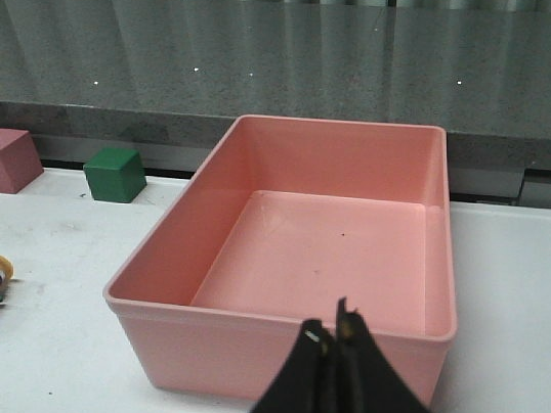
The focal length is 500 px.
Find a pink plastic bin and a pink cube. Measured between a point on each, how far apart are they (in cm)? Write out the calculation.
Pink plastic bin: pixel (305, 214), depth ≈ 59.8 cm
Pink cube: pixel (22, 168), depth ≈ 65.0 cm
Offset across the image ≈ 36.9 cm
Depth offset = 65.0 − 59.8 = 5.2 cm
Total distance = √(offset across the image² + depth offset²) = √(36.9² + 5.2²) = 37.3 cm
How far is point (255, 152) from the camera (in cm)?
61.0
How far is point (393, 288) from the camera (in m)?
0.493
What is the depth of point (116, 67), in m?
0.755
